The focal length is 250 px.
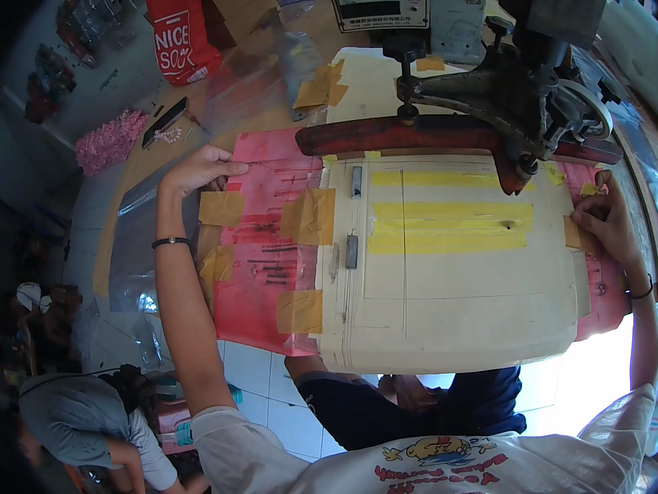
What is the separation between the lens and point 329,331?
0.26 m

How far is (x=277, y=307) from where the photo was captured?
27.3 cm

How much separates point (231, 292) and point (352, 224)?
173 millimetres

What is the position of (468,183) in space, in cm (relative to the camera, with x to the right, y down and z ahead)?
(16.9, -7.7, 26.7)

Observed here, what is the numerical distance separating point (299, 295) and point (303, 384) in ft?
1.29

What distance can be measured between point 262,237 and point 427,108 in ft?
0.81

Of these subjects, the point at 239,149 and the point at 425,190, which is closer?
the point at 425,190

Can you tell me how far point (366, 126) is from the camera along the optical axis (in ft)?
0.82

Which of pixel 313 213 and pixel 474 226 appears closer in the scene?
pixel 474 226

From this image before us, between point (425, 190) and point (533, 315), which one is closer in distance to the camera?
point (533, 315)

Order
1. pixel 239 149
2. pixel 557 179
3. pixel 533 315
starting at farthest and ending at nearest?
pixel 239 149 > pixel 557 179 > pixel 533 315

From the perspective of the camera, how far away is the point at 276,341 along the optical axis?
0.27 meters

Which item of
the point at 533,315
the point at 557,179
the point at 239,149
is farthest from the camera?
the point at 239,149

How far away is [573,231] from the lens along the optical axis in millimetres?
205

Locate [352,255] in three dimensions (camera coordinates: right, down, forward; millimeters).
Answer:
(24, 9, 266)

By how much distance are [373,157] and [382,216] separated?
84 mm

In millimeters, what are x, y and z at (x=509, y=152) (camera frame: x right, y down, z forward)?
(188, -100, 201)

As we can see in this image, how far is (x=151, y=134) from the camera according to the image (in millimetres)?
488

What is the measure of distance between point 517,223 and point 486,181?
2.56 inches

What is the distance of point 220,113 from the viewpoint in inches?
16.39

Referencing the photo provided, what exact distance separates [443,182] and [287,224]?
0.643 ft

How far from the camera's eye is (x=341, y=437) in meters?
0.43

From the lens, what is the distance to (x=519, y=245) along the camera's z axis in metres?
0.23
